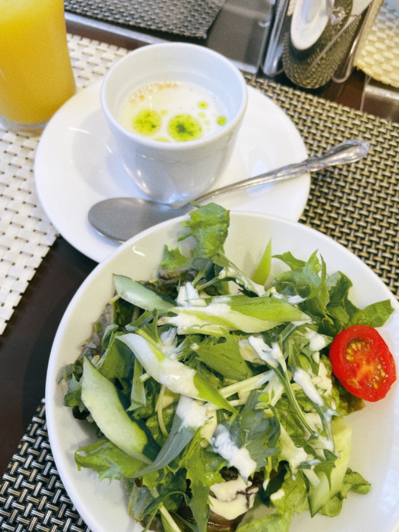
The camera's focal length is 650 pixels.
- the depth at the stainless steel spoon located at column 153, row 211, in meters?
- Approx. 0.372 meters
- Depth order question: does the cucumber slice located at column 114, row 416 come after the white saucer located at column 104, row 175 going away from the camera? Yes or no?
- No
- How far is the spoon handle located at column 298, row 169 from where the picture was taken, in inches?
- Approx. 14.8 inches
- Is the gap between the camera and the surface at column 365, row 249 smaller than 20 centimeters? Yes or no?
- No
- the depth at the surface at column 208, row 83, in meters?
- Approx. 0.384 meters
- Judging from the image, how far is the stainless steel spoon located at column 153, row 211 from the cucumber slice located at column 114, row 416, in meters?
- Approx. 0.132 meters
